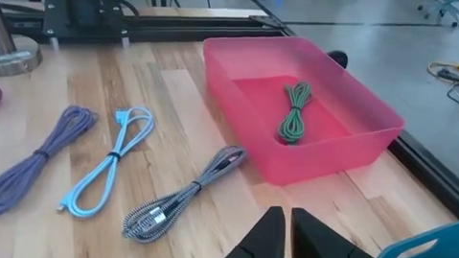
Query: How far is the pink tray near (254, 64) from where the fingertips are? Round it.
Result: 18 inches
